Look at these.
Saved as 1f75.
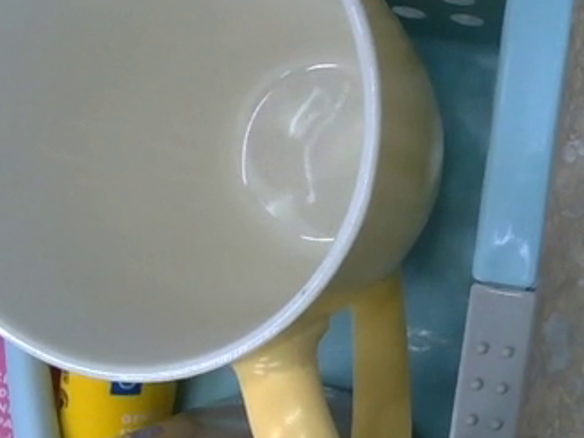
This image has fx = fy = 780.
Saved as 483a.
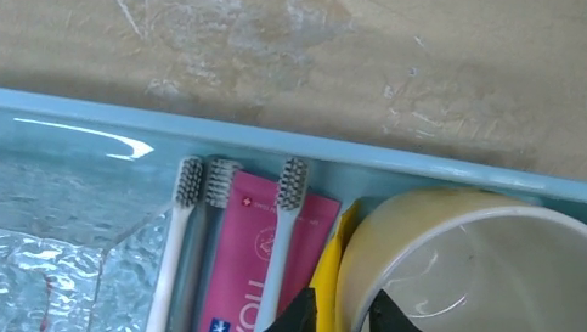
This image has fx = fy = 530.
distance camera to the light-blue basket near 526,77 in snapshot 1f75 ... 12.3 cm.
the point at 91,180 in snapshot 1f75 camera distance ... 16.4 cm.
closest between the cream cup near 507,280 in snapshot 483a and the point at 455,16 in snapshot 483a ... The cream cup near 507,280 in snapshot 483a.
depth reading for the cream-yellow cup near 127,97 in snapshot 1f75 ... 16.8 cm.
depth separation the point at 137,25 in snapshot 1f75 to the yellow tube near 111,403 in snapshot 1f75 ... 5.2 cm.
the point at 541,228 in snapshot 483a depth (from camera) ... 14.3 cm.
